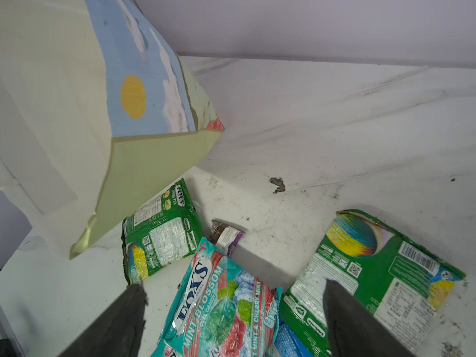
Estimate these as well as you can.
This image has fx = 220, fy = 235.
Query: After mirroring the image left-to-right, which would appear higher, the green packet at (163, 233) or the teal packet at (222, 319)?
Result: The green packet
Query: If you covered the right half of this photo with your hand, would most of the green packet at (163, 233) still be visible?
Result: Yes
